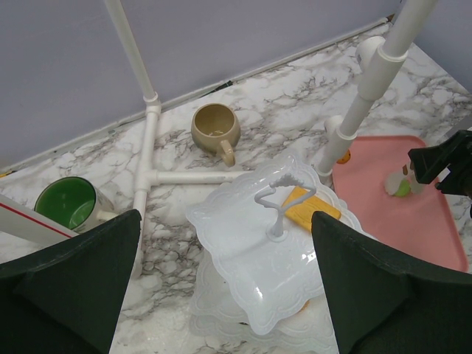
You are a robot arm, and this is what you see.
[request] What's the tan mug seen at <215, 125>'s width?
(1) 2 in (2) 4 in
[reply] (2)
[request] Which is closer: the tan mug seen at <215, 125>, the top plate seen at <273, 276>?
(1) the top plate (2) the tan mug
[reply] (1)
